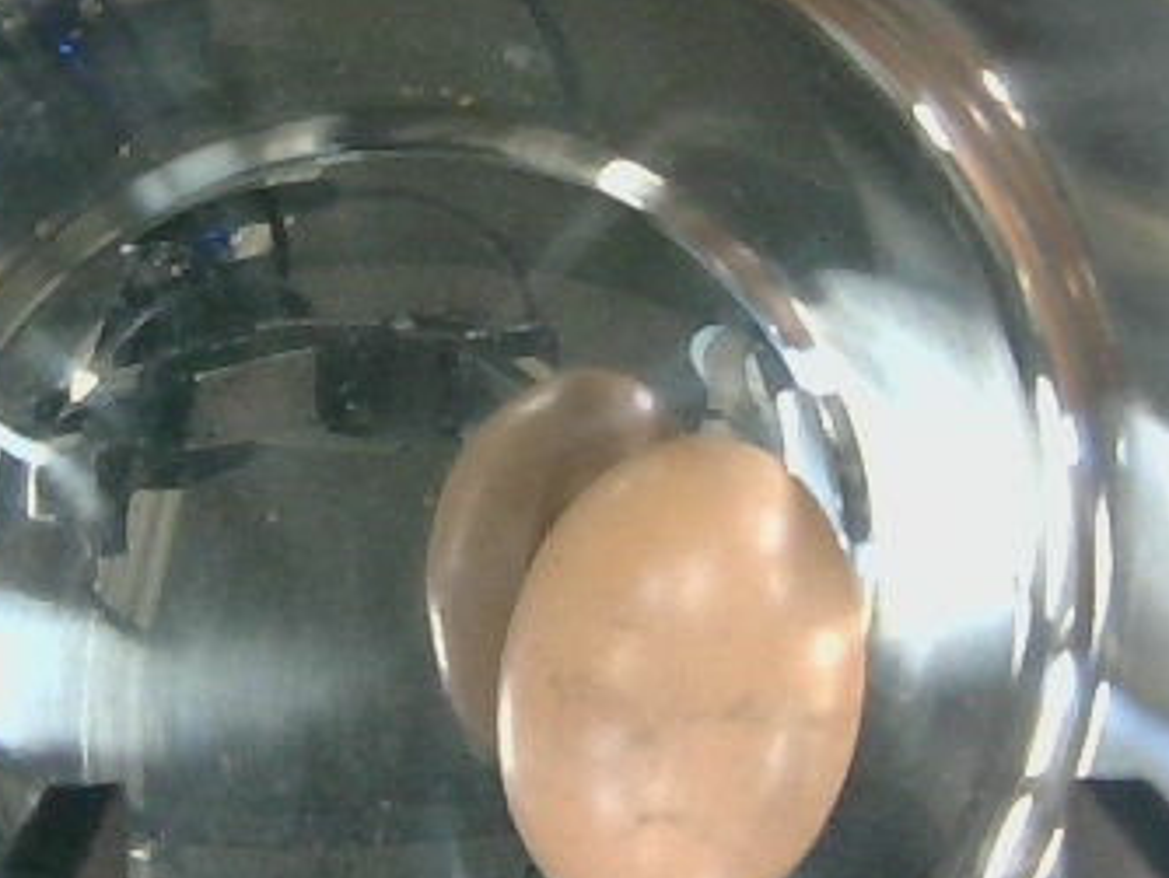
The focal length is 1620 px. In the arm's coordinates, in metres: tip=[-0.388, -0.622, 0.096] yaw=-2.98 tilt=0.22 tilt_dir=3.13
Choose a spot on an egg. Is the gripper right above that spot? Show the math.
Egg: pixel (680, 669)
Spot straight below the gripper: (501, 685)
Offset right in the image ≈ 0.019 m
Offset up in the image ≈ 0.004 m
Image right, in the arm's axes = (cos(yaw), sin(yaw)) = (cos(-2.98), sin(-2.98)) = (-0.987, -0.161)
Image up, in the arm's axes = (-sin(yaw), cos(yaw)) = (0.161, -0.987)
Move = offset right × image right + offset up × image up = 0.019 × (-0.987, -0.161) + 0.004 × (0.161, -0.987) = (-0.018, -0.007) m
Target = tip + move = (-0.388, -0.622) + (-0.018, -0.007) = (-0.406, -0.629) m
Length of the move = √((-0.018)² + (-0.007)²) = 0.019 m
Lined up (within 0.02 m)? 0.019 < 0.02, so yes
